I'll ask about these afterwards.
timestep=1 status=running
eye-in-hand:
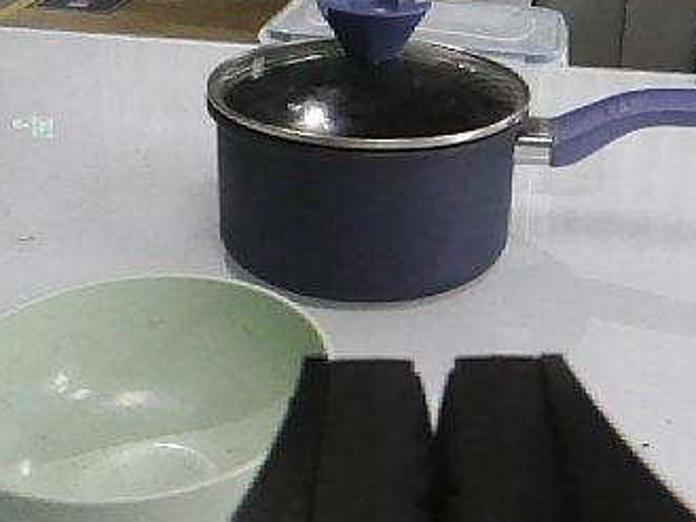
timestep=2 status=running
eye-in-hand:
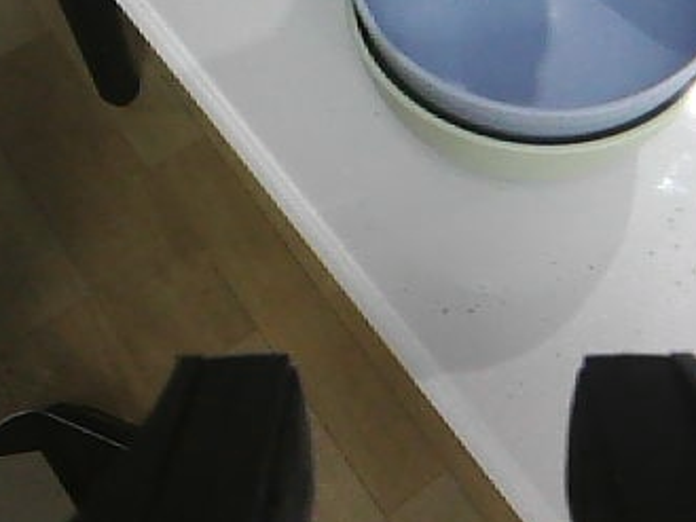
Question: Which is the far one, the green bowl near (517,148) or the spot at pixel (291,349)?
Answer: The spot at pixel (291,349)

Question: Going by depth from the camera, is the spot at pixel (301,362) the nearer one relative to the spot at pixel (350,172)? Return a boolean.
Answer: False

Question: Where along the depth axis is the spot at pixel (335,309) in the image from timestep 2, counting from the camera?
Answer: 1.21 meters

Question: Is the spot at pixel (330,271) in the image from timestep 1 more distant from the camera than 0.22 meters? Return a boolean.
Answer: True

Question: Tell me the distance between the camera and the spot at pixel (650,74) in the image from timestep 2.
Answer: 0.36 meters

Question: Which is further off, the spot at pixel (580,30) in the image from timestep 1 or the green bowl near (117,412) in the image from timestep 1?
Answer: The spot at pixel (580,30) in the image from timestep 1

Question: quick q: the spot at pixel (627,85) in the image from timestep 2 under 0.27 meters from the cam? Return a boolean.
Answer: False

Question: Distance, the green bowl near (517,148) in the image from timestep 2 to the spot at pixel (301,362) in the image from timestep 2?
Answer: 0.88 meters

